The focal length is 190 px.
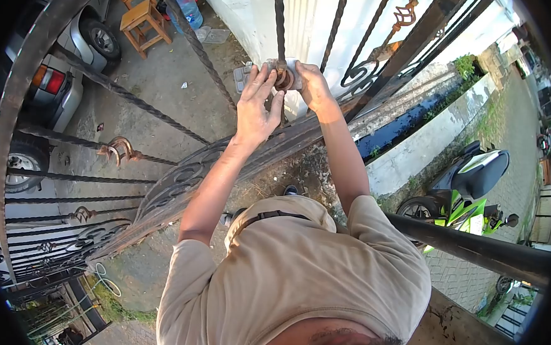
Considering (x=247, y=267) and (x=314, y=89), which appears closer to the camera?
(x=247, y=267)

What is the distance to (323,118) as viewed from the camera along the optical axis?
39.7 cm

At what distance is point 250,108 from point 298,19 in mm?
387

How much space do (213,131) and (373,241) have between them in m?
1.333

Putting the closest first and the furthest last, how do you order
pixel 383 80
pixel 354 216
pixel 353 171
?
pixel 354 216 < pixel 353 171 < pixel 383 80

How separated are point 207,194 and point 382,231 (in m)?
0.325

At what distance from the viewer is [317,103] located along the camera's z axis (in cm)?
38.1

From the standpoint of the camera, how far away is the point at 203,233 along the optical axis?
1.149 ft

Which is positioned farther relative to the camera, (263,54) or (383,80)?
(263,54)

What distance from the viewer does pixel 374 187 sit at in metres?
1.591

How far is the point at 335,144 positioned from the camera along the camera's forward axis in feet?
1.325

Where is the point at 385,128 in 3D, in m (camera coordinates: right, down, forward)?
(1.328, -0.528, 2.016)

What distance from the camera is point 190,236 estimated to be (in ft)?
1.105

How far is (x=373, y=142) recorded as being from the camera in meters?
2.060

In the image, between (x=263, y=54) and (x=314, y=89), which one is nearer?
(x=314, y=89)

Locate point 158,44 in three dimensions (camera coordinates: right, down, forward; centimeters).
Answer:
(-116.5, -129.0, 134.1)

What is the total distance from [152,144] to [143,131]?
14.7 centimetres

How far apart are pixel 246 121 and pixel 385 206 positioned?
169.6 cm

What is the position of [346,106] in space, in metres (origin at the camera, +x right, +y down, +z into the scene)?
(0.343, -0.317, 0.848)

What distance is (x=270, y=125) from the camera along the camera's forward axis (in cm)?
33.7

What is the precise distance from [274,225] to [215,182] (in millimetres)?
161

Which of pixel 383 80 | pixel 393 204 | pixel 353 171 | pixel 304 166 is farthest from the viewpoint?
pixel 393 204

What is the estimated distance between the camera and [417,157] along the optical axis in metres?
1.590
